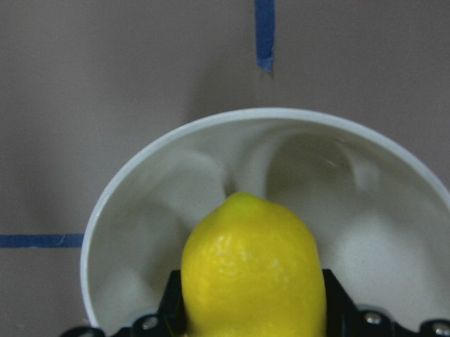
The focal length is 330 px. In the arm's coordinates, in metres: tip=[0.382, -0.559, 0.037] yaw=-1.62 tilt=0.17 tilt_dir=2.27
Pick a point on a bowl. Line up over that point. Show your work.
Bowl: pixel (374, 207)
Spot straight below the gripper: (250, 286)
Gap right in the picture ≈ 0.066 m
Gap up in the picture ≈ 0.030 m
Picture right, in the arm's axes = (cos(yaw), sin(yaw)) = (cos(-1.62), sin(-1.62)) = (-0.049, -0.999)
Picture up, in the arm's axes = (-sin(yaw), cos(yaw)) = (0.999, -0.049)
Move = gap right × picture right + gap up × picture up = 0.066 × (-0.049, -0.999) + 0.030 × (0.999, -0.049) = (0.027, -0.067) m
Goal = tip + move = (0.382, -0.559) + (0.027, -0.067) = (0.409, -0.626) m
Length of the move = √(0.027² + (-0.067)²) = 0.072 m
Lined up before the move (within 0.02 m)? 0.072 ≥ 0.02, so no
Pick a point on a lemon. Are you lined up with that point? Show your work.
Lemon: pixel (252, 279)
Spot straight below the gripper: (250, 286)
Gap right in the picture ≈ 0.002 m
Gap up in the picture ≈ 0.020 m
Picture right, in the arm's axes = (cos(yaw), sin(yaw)) = (cos(-1.62), sin(-1.62)) = (-0.049, -0.999)
Picture up, in the arm's axes = (-sin(yaw), cos(yaw)) = (0.999, -0.049)
Move = gap right × picture right + gap up × picture up = 0.002 × (-0.049, -0.999) + 0.020 × (0.999, -0.049) = (0.020, -0.003) m
Goal = tip + move = (0.382, -0.559) + (0.020, -0.003) = (0.402, -0.562) m
Length of the move = √(0.020² + (-0.003)²) = 0.02022 m
Lined up (within 0.02 m)? 0.02022 ≥ 0.02, so no
